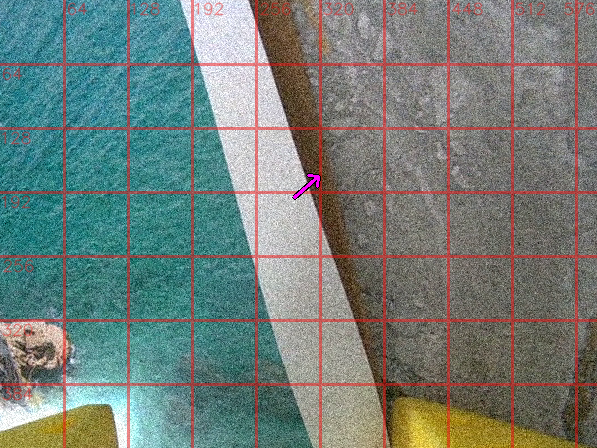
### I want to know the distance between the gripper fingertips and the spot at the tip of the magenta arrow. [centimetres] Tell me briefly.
Something like 5 centimeters.

